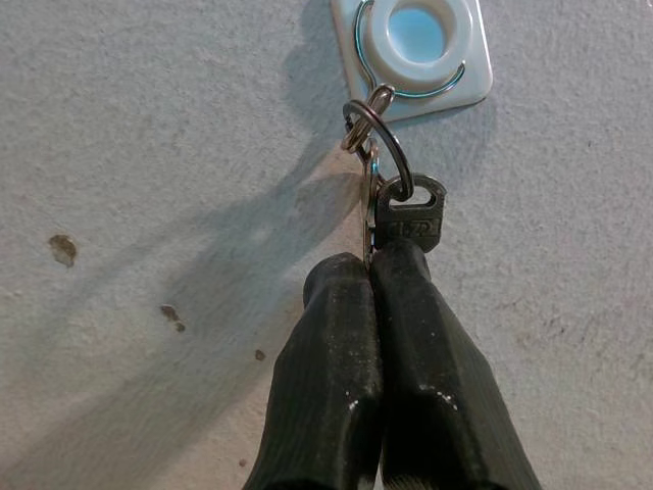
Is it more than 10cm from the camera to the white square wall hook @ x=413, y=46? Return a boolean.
True
